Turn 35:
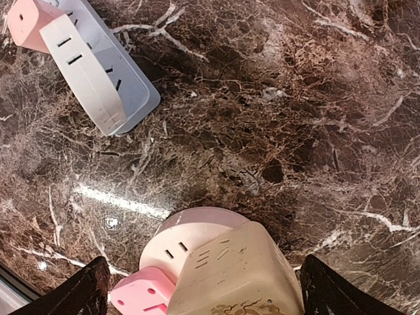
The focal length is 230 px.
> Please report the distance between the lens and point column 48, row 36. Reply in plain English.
0.078 metres, roughly.
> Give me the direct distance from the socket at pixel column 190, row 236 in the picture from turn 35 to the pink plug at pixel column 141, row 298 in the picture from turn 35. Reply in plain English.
Just about 0.062 metres.
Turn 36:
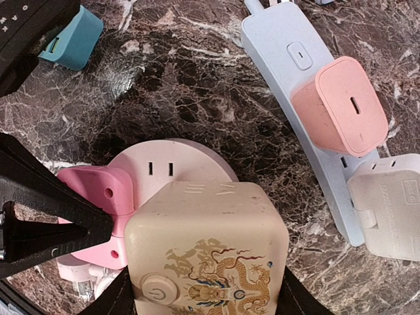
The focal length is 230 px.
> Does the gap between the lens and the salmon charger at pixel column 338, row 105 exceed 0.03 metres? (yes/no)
Yes.
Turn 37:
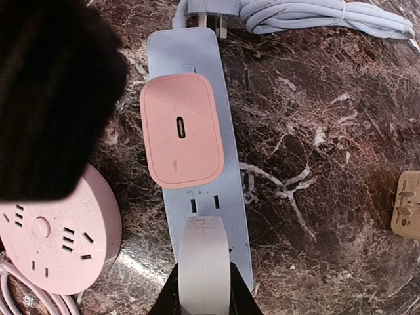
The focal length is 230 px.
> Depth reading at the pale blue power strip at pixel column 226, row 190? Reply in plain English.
0.123 metres.
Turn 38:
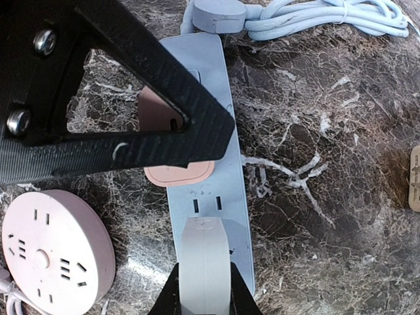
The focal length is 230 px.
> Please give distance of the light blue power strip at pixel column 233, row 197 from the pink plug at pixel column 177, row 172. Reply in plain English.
Estimated: 0.050 metres.
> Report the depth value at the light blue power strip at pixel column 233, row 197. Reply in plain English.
Close to 0.122 metres.
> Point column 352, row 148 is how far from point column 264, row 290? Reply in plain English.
It's about 0.127 metres.
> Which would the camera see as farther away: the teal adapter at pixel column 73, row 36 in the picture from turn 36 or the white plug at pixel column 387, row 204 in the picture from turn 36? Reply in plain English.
The teal adapter is further away.
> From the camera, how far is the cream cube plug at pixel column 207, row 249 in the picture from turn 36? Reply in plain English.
0.066 metres or so.
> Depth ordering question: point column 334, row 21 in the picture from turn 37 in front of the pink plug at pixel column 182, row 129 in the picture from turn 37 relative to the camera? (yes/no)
No.
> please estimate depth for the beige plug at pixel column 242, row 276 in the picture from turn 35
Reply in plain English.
That's 0.082 metres.
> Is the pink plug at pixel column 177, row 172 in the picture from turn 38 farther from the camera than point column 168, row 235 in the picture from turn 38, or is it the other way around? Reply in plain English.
The farther one is point column 168, row 235 in the picture from turn 38.
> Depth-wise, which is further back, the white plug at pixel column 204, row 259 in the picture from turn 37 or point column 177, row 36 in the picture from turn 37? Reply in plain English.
Point column 177, row 36 in the picture from turn 37 is further.
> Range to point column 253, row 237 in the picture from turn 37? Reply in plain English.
Roughly 0.149 metres.
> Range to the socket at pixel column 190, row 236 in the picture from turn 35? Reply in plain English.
0.139 metres from the camera.
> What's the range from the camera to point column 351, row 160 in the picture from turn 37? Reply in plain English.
Estimated at 0.153 metres.
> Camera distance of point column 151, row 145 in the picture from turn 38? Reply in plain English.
0.064 metres, roughly.
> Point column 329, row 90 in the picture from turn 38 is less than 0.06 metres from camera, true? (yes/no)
No.
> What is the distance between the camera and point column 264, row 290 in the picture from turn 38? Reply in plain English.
0.143 metres.
